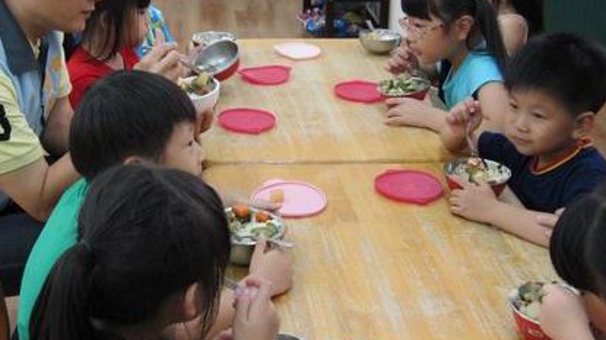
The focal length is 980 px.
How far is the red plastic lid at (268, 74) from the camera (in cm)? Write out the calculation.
Edges: (239, 74), (290, 74)
True span ≈ 13.8 cm
Apparent span = 290 - 239 = 51 px
Distance = focal length · true span / apparent span = 980 · 13.8 / 51 = 265.2 cm
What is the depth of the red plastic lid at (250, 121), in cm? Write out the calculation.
Edges: (217, 118), (276, 123)
True span ≈ 14.1 cm
Apparent span = √((276 - 217)² + (123 - 118)²) = 59 px
Distance = focal length · true span / apparent span = 980 · 14.1 / 59 = 234.2 cm
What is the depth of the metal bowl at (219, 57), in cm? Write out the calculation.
Edges: (193, 61), (239, 61)
True span ≈ 12.8 cm
Apparent span = 239 - 193 = 46 px
Distance = focal length · true span / apparent span = 980 · 12.8 / 46 = 272.7 cm
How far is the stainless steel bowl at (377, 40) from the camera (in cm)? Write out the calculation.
Edges: (359, 39), (400, 39)
True span ≈ 11.9 cm
Apparent span = 400 - 359 = 41 px
Distance = focal length · true span / apparent span = 980 · 11.9 / 41 = 284.4 cm
